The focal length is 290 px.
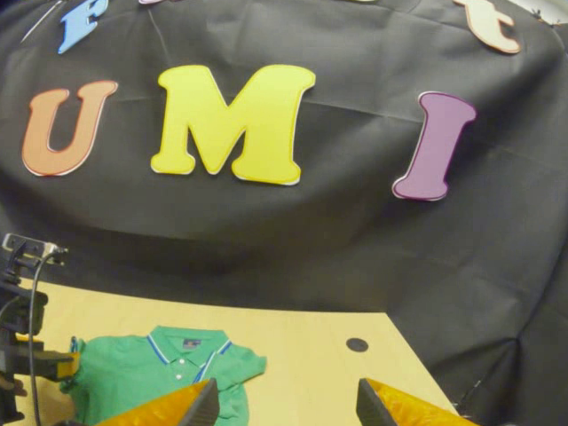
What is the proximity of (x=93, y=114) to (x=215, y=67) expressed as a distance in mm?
330

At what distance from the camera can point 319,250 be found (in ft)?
2.21

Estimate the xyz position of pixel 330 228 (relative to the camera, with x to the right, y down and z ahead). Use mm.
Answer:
(108, 40, 658)

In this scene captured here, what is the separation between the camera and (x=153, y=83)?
57.2 centimetres

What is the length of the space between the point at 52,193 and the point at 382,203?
860 millimetres

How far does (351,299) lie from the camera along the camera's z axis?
2.334 ft

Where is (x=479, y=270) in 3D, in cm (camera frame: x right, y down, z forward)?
(52.6, 15.0, 62.0)

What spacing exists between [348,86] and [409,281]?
0.58m

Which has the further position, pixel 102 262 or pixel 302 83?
pixel 102 262

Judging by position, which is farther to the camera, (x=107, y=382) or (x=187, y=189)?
(x=187, y=189)

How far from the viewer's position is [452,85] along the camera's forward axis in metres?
0.56

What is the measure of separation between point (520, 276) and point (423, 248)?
319 mm

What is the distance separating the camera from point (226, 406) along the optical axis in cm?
33.7

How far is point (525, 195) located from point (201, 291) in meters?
0.95

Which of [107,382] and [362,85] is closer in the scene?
[107,382]

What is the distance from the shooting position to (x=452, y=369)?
60.3 centimetres

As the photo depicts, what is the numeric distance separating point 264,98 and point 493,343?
926 millimetres

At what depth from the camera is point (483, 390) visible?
551 mm

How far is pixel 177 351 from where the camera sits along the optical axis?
0.45m

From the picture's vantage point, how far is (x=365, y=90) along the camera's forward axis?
0.58 metres

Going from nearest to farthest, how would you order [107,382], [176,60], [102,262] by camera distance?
1. [107,382]
2. [176,60]
3. [102,262]

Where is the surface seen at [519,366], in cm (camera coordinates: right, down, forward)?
(67.6, 44.9, 47.5)

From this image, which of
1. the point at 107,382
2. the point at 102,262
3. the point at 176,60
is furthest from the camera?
the point at 102,262
